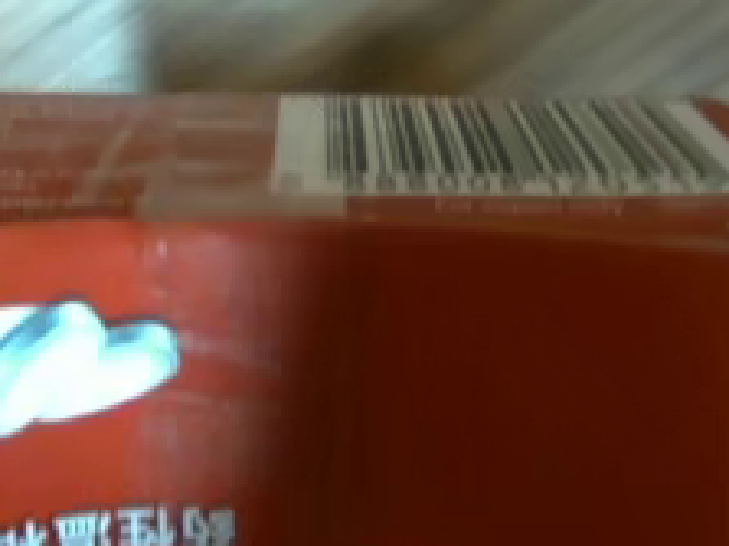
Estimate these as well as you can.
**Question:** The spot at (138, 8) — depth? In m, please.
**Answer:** I'd estimate 0.132 m.

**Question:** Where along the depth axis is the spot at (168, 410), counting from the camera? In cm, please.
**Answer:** It's about 6.0 cm away.

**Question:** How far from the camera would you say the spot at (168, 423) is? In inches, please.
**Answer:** The depth is 2.4 in.

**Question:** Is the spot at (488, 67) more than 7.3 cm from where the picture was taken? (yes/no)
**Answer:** Yes.

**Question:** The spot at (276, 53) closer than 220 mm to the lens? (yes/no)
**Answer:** Yes.

